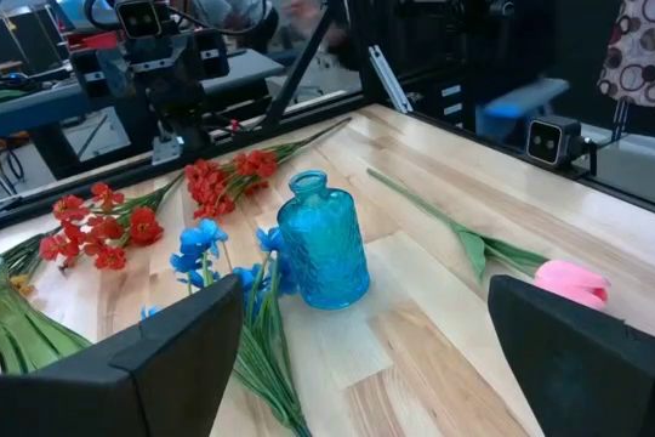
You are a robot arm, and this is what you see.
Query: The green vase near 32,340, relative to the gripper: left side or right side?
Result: The answer is left.
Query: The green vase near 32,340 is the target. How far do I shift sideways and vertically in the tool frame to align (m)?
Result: The gripper should go 0.212 metres to the left and 0.108 metres down.
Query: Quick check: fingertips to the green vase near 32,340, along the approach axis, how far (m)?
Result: The green vase near 32,340 is 0.120 metres ahead.
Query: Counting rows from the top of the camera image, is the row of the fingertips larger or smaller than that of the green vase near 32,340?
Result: The row number is smaller for the fingertips.
